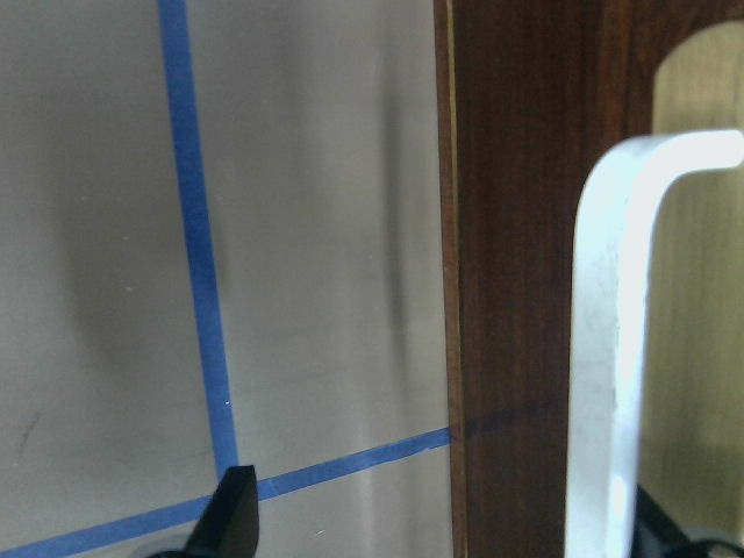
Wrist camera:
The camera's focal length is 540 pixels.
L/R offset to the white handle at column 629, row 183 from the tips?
right by 5 centimetres

